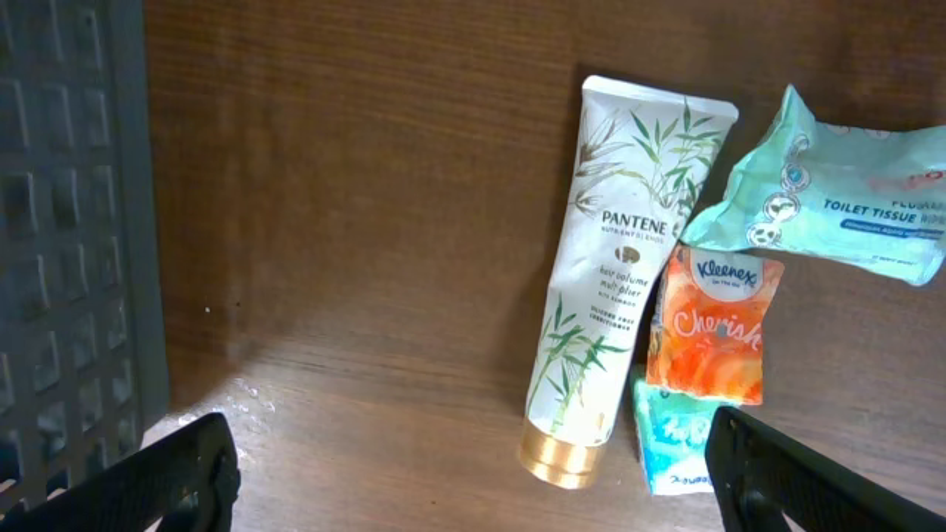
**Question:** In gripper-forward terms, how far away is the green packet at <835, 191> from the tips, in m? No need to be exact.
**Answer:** 0.13 meters

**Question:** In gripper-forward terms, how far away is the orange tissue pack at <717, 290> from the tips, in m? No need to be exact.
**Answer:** 0.14 meters

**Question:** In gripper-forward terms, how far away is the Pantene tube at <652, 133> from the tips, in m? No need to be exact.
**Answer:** 0.17 meters

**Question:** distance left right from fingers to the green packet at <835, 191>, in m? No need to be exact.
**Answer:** 0.16 meters to the right

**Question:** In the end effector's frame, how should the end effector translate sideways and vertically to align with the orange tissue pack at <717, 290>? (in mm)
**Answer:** 122 millimeters to the right / 43 millimeters down

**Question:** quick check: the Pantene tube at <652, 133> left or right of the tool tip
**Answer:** right

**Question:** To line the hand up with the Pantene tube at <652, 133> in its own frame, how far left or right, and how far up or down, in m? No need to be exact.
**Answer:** 0.09 meters to the right / 0.03 meters up

